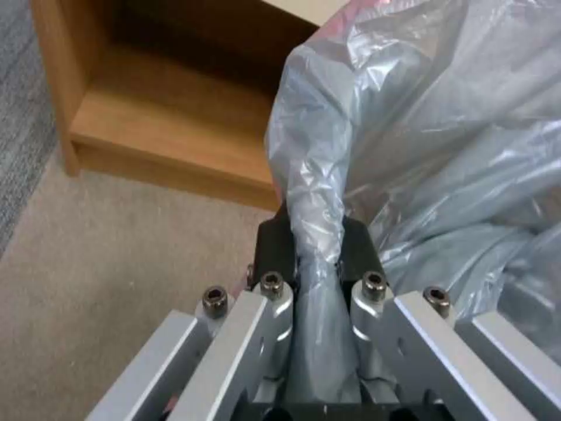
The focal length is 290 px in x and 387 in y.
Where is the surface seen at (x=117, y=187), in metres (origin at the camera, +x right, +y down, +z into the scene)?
(-0.256, -0.026, 0.446)

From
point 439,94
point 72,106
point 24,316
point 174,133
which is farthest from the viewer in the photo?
point 174,133

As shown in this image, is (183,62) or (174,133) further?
(183,62)

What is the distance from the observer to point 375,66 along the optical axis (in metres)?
0.105

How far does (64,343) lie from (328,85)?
379 mm

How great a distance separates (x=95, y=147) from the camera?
1.364 ft

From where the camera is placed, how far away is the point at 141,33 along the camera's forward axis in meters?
0.546

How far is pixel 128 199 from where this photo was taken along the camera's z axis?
443 millimetres

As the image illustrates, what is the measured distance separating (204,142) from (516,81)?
421mm

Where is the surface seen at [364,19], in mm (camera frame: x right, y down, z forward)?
(32, -54, 108)

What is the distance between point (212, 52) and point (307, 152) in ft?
1.873

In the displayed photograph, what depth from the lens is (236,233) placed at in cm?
48.7

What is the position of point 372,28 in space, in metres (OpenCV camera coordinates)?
(0.035, -0.052, 0.108)

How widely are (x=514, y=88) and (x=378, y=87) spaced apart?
0.205 feet

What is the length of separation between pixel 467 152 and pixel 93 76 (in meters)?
0.513

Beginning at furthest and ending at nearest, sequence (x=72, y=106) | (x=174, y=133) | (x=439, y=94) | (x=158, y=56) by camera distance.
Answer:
(x=158, y=56) → (x=174, y=133) → (x=72, y=106) → (x=439, y=94)

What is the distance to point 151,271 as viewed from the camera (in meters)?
0.405

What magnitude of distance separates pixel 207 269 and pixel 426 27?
0.387m

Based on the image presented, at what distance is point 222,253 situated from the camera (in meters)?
0.460

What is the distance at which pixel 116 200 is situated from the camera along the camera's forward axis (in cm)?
43.5

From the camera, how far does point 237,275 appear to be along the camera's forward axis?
0.453 m

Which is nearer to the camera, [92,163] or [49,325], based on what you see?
[49,325]

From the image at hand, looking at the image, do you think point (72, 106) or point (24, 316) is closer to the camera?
point (24, 316)
